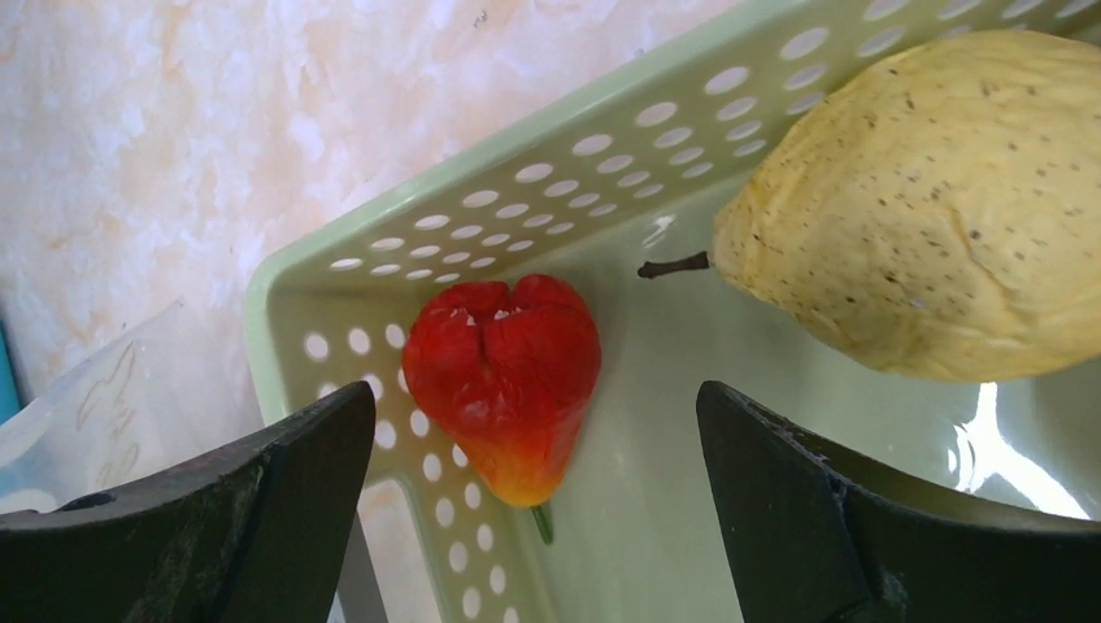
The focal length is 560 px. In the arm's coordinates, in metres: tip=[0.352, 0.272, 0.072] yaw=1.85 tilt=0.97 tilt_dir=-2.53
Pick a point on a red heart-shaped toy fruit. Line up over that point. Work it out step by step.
Red heart-shaped toy fruit: pixel (505, 378)
Where the gripper would land: (543, 390)
Error right in the image ≈ -0.008 m
Error up in the image ≈ 0.004 m
Image right, in the arm's axes = (cos(yaw), sin(yaw)) = (cos(1.85), sin(1.85)) = (-0.276, 0.961)
Image up, in the arm's axes = (-sin(yaw), cos(yaw)) = (-0.961, -0.276)
Move = error right × image right + error up × image up = -0.008 × (-0.276, 0.961) + 0.004 × (-0.961, -0.276) = (-0.002, -0.009) m
Target = tip + move = (0.352, 0.272) + (-0.002, -0.009) = (0.350, 0.263) m
Length of the move = √((-0.002)² + (-0.009)²) = 0.009 m
Lined up already (within 0.02 m)? 0.009 < 0.02, so yes
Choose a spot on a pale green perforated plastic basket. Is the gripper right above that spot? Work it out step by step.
Pale green perforated plastic basket: pixel (545, 195)
Where the gripper would land: (543, 390)
Error right in the image ≈ 0.003 m
Error up in the image ≈ 0.052 m
Image right, in the arm's axes = (cos(yaw), sin(yaw)) = (cos(1.85), sin(1.85)) = (-0.276, 0.961)
Image up, in the arm's axes = (-sin(yaw), cos(yaw)) = (-0.961, -0.276)
Move = error right × image right + error up × image up = 0.003 × (-0.276, 0.961) + 0.052 × (-0.961, -0.276) = (-0.051, -0.011) m
Target = tip + move = (0.352, 0.272) + (-0.051, -0.011) = (0.301, 0.261) m
Length of the move = √((-0.051)² + (-0.011)²) = 0.052 m
Lined up (within 0.02 m)? 0.052 ≥ 0.02, so no
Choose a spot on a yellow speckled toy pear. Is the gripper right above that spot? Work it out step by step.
Yellow speckled toy pear: pixel (935, 247)
Where the gripper would land: (543, 390)
Error right in the image ≈ 0.087 m
Error up in the image ≈ 0.031 m
Image right, in the arm's axes = (cos(yaw), sin(yaw)) = (cos(1.85), sin(1.85)) = (-0.276, 0.961)
Image up, in the arm's axes = (-sin(yaw), cos(yaw)) = (-0.961, -0.276)
Move = error right × image right + error up × image up = 0.087 × (-0.276, 0.961) + 0.031 × (-0.961, -0.276) = (-0.054, 0.075) m
Target = tip + move = (0.352, 0.272) + (-0.054, 0.075) = (0.298, 0.347) m
Length of the move = √((-0.054)² + 0.075²) = 0.092 m
Lined up (within 0.02 m)? 0.092 ≥ 0.02, so no
